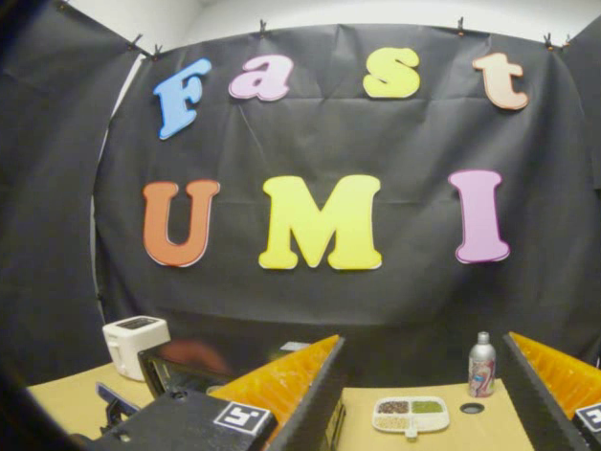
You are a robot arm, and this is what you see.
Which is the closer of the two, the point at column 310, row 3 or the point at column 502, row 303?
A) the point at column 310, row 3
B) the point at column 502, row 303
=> B
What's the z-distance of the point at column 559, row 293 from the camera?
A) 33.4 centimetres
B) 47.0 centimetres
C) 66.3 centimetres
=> C
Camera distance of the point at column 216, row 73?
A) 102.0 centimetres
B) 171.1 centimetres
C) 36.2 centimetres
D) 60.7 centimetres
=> A
